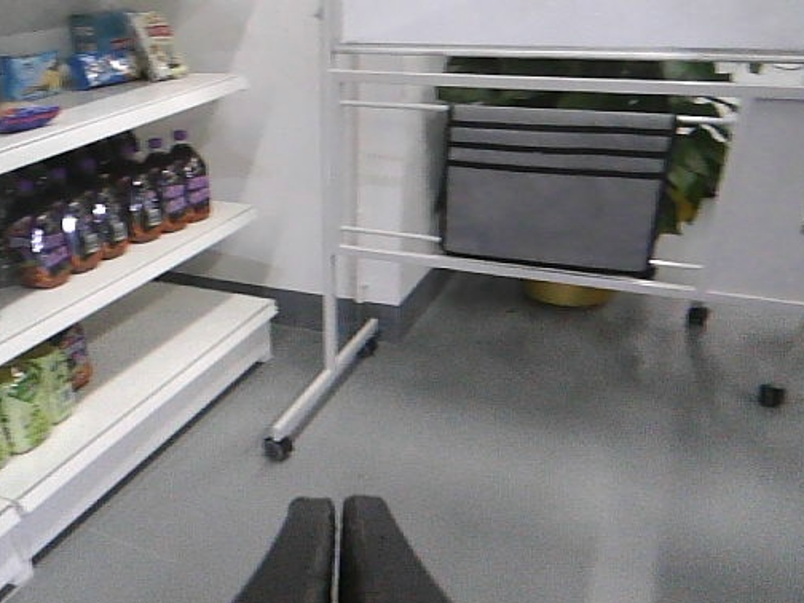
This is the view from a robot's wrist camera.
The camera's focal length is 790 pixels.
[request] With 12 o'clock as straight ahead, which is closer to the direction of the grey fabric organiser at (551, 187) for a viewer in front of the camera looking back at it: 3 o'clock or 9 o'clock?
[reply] 9 o'clock
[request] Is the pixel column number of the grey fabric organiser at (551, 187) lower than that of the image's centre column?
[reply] no
